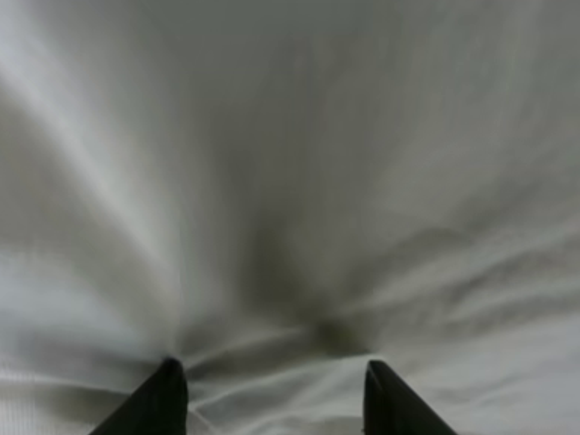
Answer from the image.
* **the white cloth seen at column 490, row 219 height off gripper centerline, wrist view:** up: 3.7 centimeters
* **TCP lateral offset to the white cloth seen at column 490, row 219:** right: 3.5 centimeters
